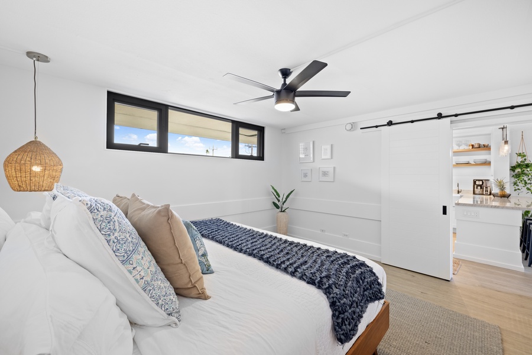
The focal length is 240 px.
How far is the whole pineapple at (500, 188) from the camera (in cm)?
446.5
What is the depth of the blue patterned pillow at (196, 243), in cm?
147.4
